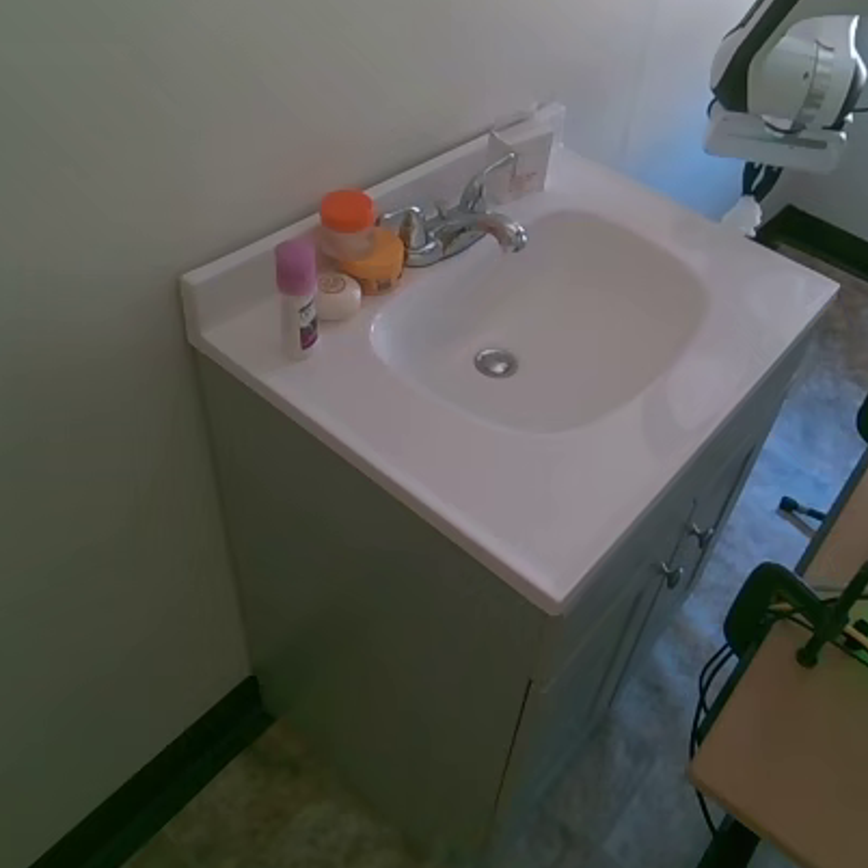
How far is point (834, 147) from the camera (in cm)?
118.9
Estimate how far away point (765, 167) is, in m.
1.240
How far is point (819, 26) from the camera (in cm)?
102.8
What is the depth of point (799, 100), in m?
1.012
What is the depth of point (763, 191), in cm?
126.6
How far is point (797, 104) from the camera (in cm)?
101.6
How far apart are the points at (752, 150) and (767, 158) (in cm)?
2.7
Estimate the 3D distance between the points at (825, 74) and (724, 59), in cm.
12.0
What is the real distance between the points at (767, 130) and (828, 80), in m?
0.175
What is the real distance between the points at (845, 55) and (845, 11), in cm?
14.9
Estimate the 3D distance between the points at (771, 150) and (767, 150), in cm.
0.6
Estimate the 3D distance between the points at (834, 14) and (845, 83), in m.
0.145
